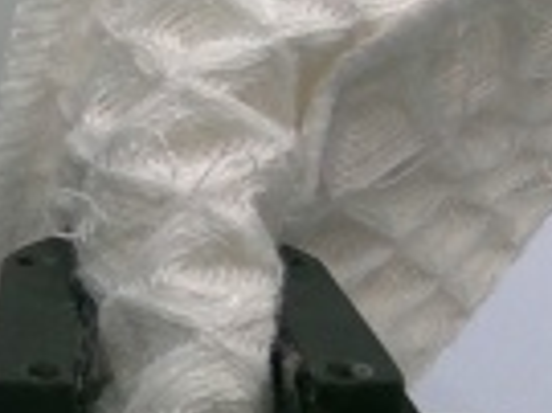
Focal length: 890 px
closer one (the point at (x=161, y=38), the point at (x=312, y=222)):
the point at (x=161, y=38)
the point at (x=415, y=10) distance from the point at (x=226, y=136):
0.03 m
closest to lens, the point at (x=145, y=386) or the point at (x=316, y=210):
the point at (x=145, y=386)
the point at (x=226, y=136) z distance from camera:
0.10 m
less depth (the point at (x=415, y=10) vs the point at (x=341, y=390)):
the point at (x=341, y=390)
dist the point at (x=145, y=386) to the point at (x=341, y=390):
0.02 m
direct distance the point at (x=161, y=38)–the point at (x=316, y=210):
0.03 m
